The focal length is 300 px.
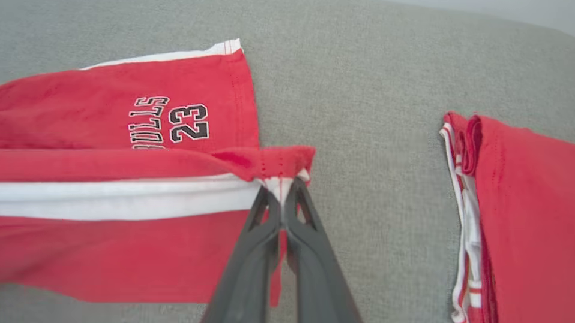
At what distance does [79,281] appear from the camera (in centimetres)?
20.1

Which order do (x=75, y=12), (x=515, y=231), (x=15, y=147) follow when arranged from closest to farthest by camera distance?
1. (x=515, y=231)
2. (x=15, y=147)
3. (x=75, y=12)

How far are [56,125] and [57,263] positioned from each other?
0.382 ft

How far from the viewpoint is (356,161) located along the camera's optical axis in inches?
9.51

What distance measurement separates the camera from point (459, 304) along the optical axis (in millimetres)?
190

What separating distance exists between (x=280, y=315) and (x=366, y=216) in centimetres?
9.6

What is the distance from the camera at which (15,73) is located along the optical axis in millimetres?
279

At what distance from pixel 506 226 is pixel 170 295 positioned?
241 mm

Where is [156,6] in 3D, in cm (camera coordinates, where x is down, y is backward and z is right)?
(-17.3, -33.3, -14.5)

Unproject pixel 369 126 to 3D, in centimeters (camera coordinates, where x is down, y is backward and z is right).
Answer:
(-3.1, -25.7, 7.2)

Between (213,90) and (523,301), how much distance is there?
0.925 feet

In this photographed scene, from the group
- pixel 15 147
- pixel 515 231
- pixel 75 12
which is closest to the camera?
pixel 515 231

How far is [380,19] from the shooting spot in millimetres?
332

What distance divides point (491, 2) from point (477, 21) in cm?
18.5

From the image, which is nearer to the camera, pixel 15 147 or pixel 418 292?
pixel 418 292

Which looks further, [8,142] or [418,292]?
[8,142]

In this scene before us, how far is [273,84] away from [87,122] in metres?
0.16

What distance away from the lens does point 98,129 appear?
24.8 cm

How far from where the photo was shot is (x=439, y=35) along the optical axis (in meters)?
0.32

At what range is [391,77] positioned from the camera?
285mm

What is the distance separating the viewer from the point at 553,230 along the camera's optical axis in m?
0.19

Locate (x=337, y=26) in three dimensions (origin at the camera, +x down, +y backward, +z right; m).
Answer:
(-0.146, -0.321, 0.054)

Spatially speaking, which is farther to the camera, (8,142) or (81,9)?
(81,9)
